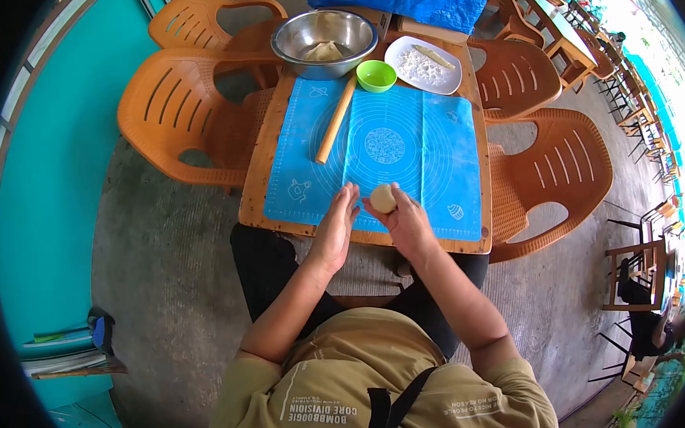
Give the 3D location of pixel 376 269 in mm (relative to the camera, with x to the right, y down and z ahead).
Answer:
(153, 254, 1064)

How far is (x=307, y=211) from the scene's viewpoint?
19.54 inches

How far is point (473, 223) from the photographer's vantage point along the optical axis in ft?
1.645

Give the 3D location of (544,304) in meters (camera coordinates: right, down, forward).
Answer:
(1.268, 0.586, 1.032)

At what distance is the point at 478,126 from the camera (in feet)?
1.827

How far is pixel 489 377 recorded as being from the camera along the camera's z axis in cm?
23.4

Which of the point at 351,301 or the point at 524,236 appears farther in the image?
the point at 524,236

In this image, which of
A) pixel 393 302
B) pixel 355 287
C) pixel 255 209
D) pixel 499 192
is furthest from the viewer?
pixel 355 287

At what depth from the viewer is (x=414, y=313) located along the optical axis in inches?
21.52

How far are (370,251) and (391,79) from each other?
0.746 m

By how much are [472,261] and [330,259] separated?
411 millimetres

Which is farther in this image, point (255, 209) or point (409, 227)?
point (255, 209)

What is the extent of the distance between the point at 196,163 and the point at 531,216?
6.484 feet

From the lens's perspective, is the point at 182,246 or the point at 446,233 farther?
the point at 182,246

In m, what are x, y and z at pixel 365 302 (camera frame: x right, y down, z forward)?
(0.061, 0.240, 0.621)

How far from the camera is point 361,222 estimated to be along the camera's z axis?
0.491m

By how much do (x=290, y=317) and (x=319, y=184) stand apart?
276mm

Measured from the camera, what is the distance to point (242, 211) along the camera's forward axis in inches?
19.38

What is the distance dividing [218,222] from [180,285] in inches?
16.35

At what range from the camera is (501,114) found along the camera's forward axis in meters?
0.687

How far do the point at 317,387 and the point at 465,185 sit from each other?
1.688 feet

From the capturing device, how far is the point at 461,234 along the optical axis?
49.7cm

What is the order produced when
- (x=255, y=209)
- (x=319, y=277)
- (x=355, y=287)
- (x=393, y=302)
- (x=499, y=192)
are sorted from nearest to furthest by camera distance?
1. (x=319, y=277)
2. (x=255, y=209)
3. (x=393, y=302)
4. (x=499, y=192)
5. (x=355, y=287)
